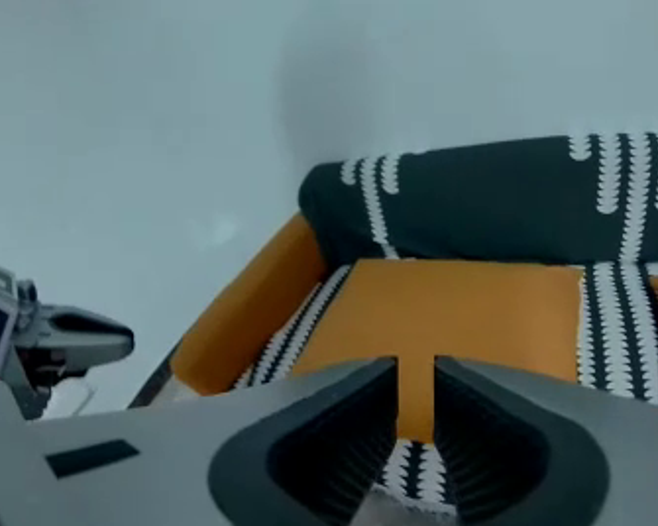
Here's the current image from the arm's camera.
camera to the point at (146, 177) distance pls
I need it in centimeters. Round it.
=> About 119cm.
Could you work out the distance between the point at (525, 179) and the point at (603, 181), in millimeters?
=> About 169mm.
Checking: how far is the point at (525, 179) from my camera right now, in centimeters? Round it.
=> About 51cm.
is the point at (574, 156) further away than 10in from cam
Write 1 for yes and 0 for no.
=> 1
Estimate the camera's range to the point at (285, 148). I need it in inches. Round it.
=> About 35in.
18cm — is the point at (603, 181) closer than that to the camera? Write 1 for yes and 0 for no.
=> 0
